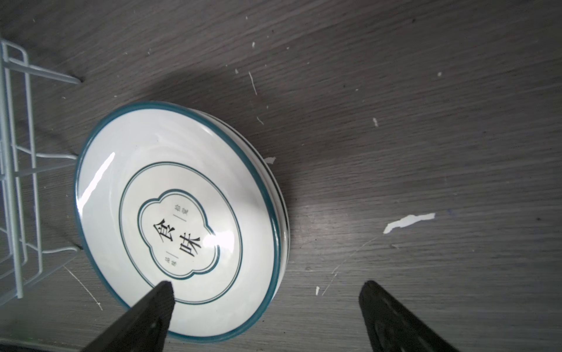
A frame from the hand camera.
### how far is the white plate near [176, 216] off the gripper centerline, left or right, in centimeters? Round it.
7 cm left, more or less.

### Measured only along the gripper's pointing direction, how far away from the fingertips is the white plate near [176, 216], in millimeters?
The white plate near [176, 216]: 60 mm.

